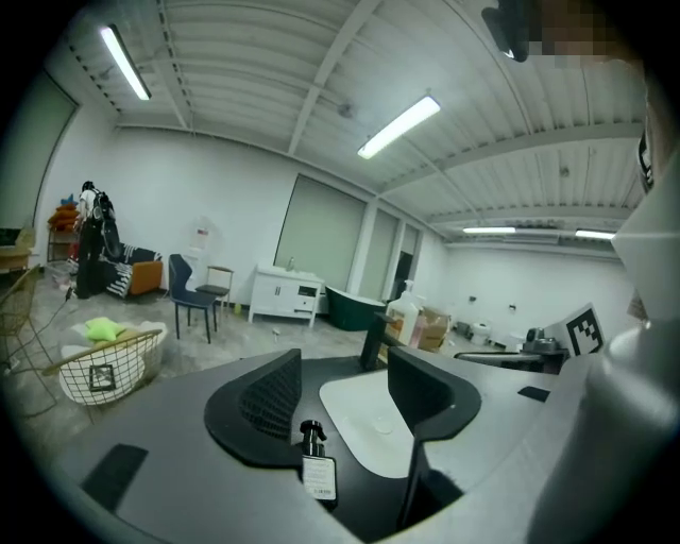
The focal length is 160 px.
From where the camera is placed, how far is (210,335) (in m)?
1.42

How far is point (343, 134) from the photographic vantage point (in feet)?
6.37

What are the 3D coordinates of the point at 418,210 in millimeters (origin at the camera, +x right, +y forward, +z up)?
(1866, 3839, 1549)

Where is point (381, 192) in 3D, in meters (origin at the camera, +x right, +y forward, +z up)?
(0.749, 3.146, 1.633)

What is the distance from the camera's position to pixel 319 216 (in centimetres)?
298.0

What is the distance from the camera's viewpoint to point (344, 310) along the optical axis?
2654mm

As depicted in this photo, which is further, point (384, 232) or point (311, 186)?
point (384, 232)

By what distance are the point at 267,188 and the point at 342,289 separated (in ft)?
7.99

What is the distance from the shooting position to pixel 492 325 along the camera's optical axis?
10.637ft

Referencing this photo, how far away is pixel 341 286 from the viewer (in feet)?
11.18

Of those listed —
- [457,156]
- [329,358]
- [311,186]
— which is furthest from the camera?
[311,186]

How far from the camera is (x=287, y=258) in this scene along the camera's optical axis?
2.77 meters

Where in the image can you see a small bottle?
(318, 474)

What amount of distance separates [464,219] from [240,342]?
470.1 cm

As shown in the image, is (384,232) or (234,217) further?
(384,232)

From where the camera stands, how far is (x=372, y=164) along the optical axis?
8.299 ft

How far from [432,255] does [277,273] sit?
444.0 cm

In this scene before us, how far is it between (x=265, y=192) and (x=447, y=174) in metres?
3.07
